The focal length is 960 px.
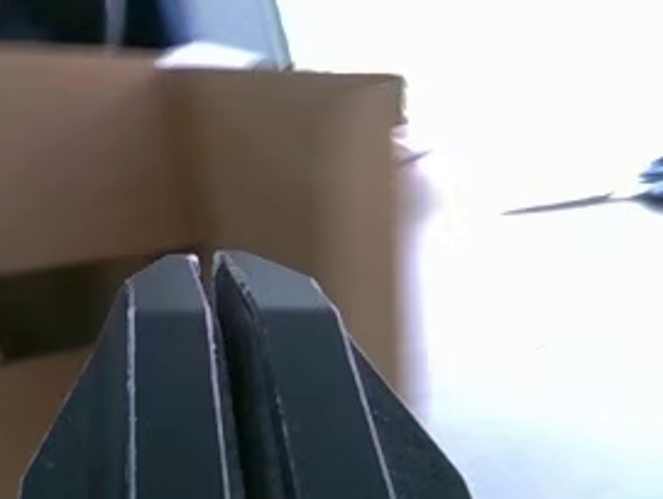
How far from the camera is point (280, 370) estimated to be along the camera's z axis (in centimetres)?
7.4

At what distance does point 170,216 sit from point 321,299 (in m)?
0.07

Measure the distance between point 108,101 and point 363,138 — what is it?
40 mm

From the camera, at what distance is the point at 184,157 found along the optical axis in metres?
0.15

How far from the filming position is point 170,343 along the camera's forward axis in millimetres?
76

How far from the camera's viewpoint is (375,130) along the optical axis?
14.2cm

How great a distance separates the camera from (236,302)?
85mm

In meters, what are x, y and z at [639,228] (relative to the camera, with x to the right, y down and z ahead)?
(0.156, -0.011, 0.528)

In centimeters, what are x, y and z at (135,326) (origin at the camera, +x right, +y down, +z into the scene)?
(-1.6, 0.6, 7.8)

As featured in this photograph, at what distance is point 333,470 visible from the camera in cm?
6.7

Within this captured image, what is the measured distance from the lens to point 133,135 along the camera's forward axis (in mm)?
149

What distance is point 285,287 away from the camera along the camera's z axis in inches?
3.36

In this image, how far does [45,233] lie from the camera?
14.5cm

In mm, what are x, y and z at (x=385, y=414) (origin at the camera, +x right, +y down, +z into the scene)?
(4, 12, 73)
